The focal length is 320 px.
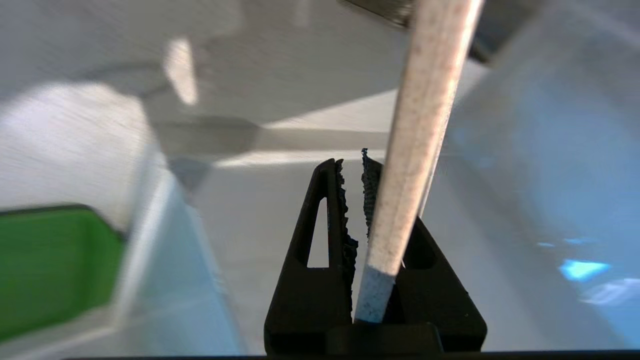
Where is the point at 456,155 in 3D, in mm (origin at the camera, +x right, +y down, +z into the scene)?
(288, -55, 684)

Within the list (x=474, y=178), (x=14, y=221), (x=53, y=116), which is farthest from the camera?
(x=474, y=178)

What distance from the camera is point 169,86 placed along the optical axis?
0.930 ft

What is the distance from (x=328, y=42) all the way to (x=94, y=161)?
9.99 inches

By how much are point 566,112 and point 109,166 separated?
70.4 cm

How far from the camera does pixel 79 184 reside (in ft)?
1.01

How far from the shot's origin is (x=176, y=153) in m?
0.34

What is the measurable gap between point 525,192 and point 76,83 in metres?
0.71

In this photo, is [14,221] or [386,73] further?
[386,73]

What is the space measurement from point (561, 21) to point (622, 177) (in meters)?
0.28

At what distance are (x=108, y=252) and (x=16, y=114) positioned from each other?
211 millimetres

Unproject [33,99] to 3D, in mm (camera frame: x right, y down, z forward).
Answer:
(-209, -60, 231)

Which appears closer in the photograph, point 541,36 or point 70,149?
point 70,149

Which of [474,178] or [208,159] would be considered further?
[474,178]

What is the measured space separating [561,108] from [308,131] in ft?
1.57

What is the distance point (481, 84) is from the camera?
0.57 m

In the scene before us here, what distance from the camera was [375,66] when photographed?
38.5cm

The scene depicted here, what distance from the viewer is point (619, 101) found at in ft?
1.70

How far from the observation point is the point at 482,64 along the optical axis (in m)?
0.53

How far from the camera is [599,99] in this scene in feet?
1.76

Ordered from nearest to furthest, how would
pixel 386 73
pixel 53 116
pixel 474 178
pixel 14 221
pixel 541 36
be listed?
pixel 53 116 < pixel 14 221 < pixel 386 73 < pixel 541 36 < pixel 474 178

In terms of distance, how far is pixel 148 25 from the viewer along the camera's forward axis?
0.772 ft

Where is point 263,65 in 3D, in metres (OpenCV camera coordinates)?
(-0.056, -0.112, 0.311)
